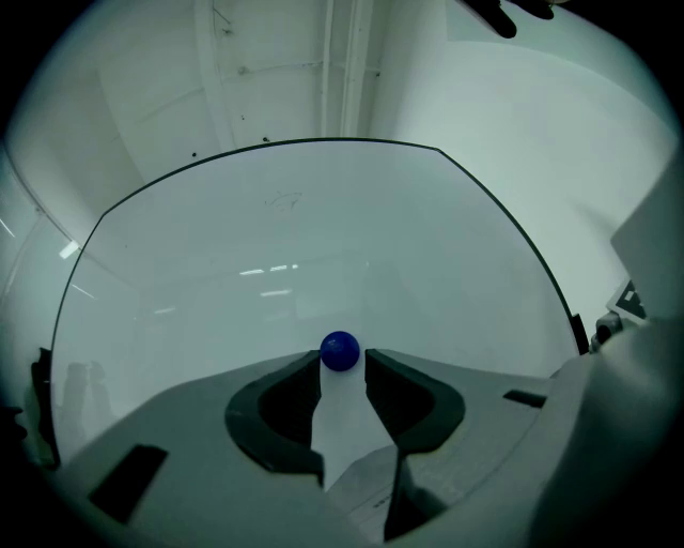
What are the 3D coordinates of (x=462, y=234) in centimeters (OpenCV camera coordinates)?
(17.8, -5.7, 20.6)

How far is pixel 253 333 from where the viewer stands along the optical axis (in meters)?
0.127

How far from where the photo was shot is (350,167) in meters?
0.277

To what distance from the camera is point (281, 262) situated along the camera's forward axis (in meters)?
0.164

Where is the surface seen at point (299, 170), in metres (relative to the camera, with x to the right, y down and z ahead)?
(-0.079, -0.188, 0.262)

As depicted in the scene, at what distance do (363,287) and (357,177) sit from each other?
211 mm

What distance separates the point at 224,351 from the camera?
115mm

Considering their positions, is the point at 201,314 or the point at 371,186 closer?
the point at 201,314

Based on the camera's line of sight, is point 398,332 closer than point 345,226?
Yes

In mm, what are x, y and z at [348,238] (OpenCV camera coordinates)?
(7, -41, 186)

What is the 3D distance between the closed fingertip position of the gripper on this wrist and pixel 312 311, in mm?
50

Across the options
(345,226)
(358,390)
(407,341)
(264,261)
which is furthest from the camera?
(345,226)

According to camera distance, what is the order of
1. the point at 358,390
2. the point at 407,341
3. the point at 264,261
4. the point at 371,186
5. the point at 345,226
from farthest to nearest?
the point at 371,186 > the point at 345,226 > the point at 264,261 > the point at 407,341 > the point at 358,390

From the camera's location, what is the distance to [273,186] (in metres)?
0.233

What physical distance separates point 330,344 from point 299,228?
5.39 inches

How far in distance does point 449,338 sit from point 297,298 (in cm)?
15.0

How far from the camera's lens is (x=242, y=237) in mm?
178

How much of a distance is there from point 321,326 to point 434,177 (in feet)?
1.219

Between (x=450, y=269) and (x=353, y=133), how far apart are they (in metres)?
2.112

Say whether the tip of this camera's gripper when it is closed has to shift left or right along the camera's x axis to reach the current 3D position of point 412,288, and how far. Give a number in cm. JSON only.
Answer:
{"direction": "right", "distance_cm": 6.3}

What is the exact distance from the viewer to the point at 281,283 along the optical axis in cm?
15.2

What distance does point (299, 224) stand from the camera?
0.193 m

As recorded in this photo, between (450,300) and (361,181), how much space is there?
8.91 inches

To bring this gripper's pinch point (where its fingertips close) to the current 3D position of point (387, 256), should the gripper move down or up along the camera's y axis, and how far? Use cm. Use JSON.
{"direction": "up", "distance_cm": 7.2}

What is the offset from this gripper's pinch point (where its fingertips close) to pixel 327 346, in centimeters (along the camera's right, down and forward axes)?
(-2.0, 0.4, 0.9)

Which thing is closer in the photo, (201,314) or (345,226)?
(201,314)

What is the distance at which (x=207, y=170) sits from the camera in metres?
0.273
